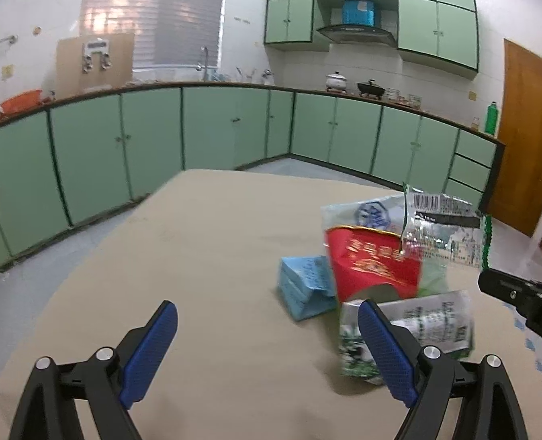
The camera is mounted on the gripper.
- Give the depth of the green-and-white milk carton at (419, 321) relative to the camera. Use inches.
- 5.6 in
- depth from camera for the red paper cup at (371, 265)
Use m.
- 0.186 m
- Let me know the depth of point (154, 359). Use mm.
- 76 mm
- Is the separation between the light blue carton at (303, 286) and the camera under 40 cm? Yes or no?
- yes
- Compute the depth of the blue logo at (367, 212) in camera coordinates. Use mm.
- 238 mm
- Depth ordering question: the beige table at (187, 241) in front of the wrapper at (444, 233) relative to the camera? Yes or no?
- no
